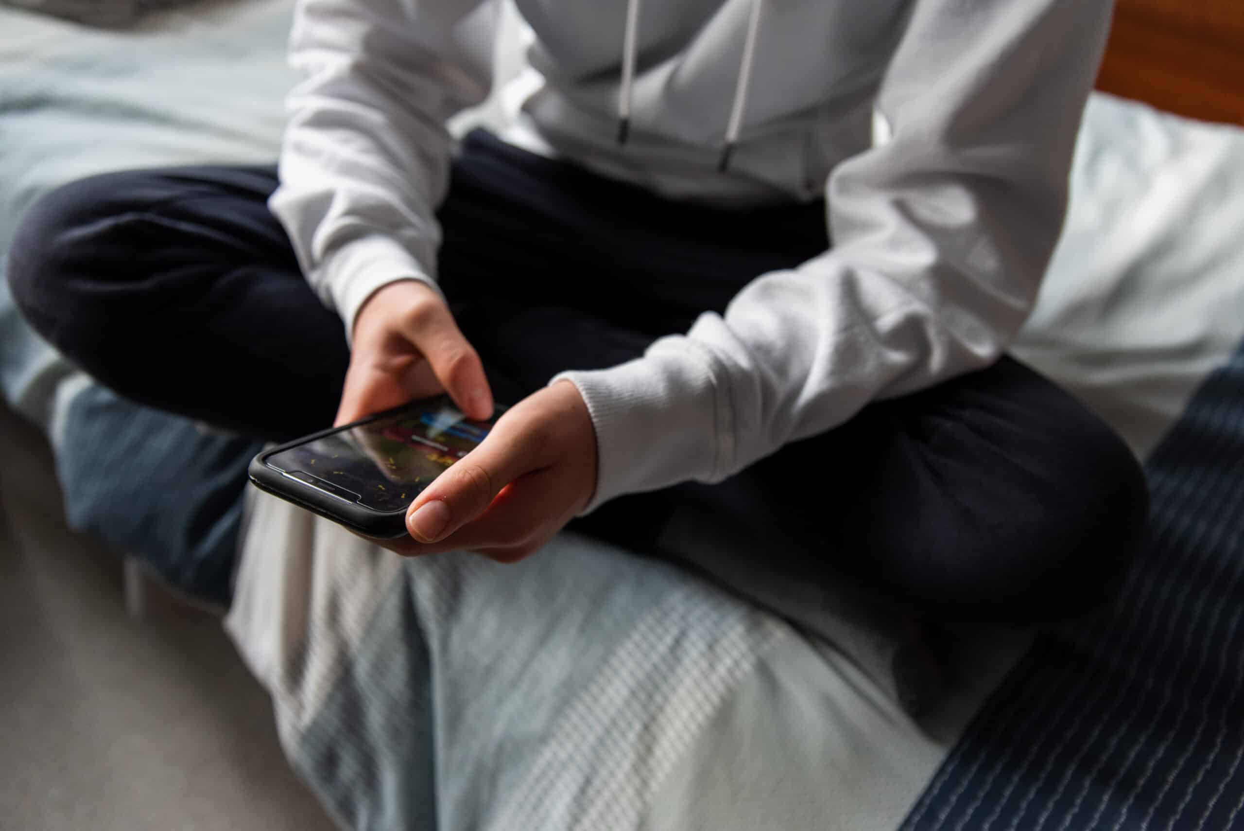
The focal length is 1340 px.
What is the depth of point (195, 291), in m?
0.799
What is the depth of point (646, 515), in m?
0.836
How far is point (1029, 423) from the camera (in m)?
0.777
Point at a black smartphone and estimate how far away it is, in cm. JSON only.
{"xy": [371, 463], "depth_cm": 65.5}
